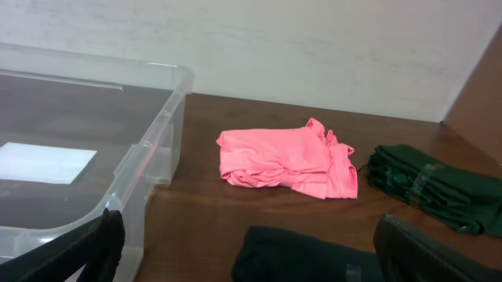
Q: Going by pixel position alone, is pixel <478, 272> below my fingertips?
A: Yes.
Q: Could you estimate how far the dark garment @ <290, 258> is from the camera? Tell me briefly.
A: 24.4 centimeters, roughly.
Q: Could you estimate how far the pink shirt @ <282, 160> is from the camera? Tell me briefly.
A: 35.6 centimeters, roughly.
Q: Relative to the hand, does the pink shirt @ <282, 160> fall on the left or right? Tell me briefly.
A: Going by the photo, right.
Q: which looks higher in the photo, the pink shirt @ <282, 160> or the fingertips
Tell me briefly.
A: The pink shirt @ <282, 160> is higher in the photo.
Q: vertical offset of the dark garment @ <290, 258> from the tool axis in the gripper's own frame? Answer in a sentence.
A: That's 13.4 centimeters down, gripper frame.
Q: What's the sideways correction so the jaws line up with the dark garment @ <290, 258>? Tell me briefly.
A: 4.0 centimeters right to line up with the dark garment @ <290, 258>.
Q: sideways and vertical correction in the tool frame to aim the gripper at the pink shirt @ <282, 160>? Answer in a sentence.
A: To center the pink shirt @ <282, 160> on the tool axis, the gripper moves 4.6 centimeters right and 10.3 centimeters down.
